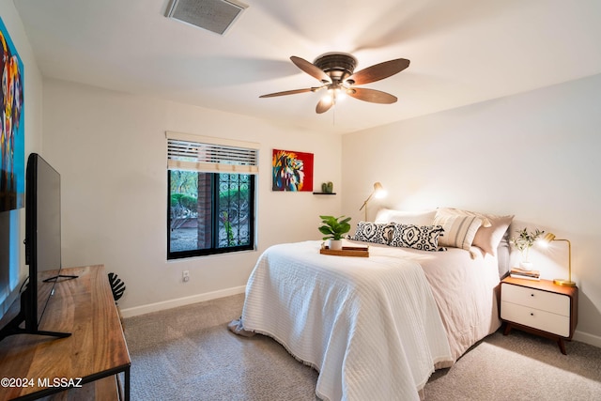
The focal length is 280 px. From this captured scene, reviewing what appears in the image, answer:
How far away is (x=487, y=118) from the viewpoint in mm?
2977

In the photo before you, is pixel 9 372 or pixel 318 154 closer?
pixel 9 372

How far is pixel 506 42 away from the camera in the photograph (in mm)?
1842

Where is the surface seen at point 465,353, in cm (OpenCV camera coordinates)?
(132, 123, 224)

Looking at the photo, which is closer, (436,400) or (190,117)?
(436,400)

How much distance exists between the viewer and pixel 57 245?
1.63 m

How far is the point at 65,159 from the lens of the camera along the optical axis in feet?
8.42

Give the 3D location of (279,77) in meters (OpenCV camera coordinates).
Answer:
(-0.18, -1.06, 2.40)

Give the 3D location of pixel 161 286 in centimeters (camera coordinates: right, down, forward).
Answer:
(-153, 95, 306)

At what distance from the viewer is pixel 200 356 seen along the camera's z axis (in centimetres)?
216

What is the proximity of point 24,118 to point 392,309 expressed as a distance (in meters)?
2.66

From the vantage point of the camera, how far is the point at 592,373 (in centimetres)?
199

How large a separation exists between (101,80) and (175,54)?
3.25 feet

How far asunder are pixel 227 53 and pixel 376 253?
6.41 feet

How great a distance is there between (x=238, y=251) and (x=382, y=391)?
2.51m

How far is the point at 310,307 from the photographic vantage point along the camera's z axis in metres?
1.99

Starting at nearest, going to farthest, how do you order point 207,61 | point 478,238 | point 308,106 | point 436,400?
1. point 436,400
2. point 207,61
3. point 478,238
4. point 308,106

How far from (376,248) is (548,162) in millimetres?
1787

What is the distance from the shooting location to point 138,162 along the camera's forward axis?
2918 mm

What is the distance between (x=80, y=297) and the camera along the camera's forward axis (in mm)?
1536

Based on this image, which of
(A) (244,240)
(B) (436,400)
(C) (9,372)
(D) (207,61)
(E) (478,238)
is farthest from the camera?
(A) (244,240)

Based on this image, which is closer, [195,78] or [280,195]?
[195,78]

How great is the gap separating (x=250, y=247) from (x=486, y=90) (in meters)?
3.22
